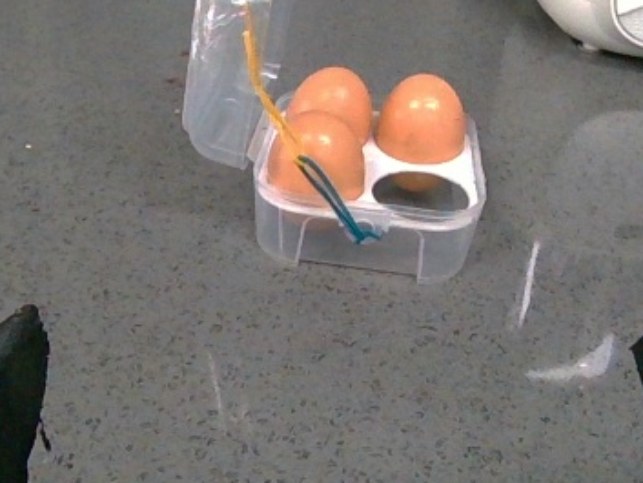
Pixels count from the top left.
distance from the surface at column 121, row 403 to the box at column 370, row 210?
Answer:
120 mm.
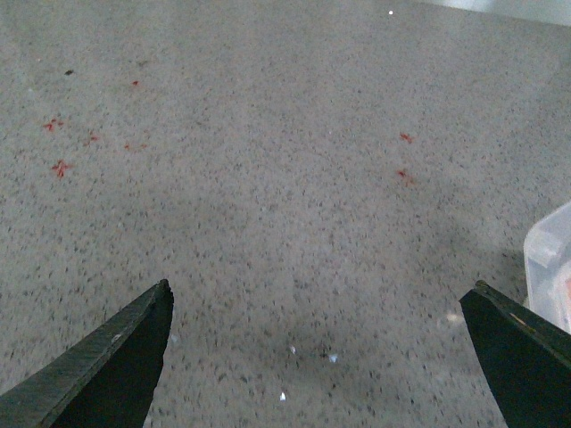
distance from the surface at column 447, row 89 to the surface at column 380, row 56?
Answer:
80 mm.
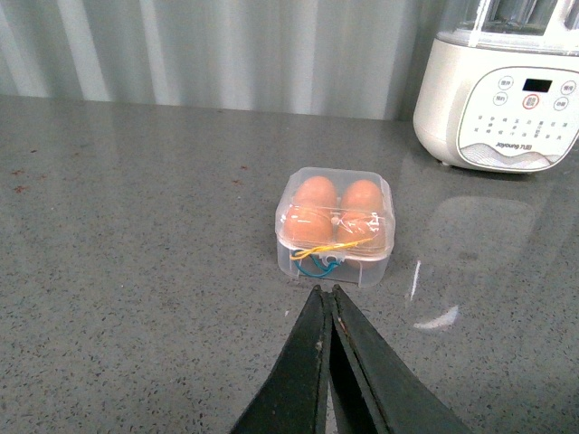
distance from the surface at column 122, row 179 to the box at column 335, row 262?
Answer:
306 mm.
